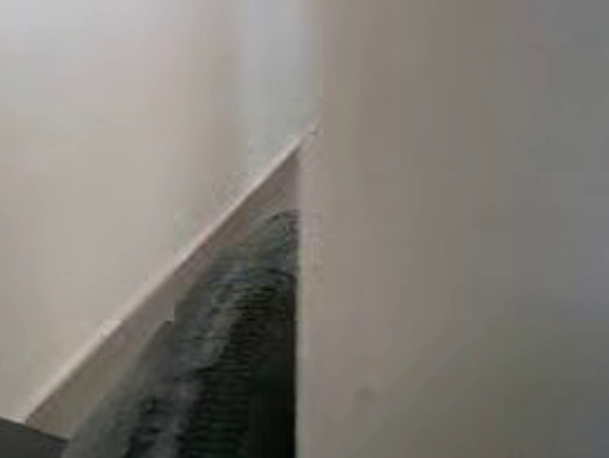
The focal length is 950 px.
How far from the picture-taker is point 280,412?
0.07m

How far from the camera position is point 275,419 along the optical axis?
0.220 feet

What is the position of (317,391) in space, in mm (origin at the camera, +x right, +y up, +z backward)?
(1, -11, -64)

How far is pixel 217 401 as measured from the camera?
0.07 m

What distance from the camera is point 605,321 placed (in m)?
0.06

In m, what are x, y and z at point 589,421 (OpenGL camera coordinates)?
(0.017, -0.012, -0.057)

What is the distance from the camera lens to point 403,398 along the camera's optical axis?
0.06 m

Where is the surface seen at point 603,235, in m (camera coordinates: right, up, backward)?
(0.017, -0.001, -0.053)

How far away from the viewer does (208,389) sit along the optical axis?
0.07 metres

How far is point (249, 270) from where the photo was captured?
77 millimetres

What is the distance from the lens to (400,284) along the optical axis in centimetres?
5.7

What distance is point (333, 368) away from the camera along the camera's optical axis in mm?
62
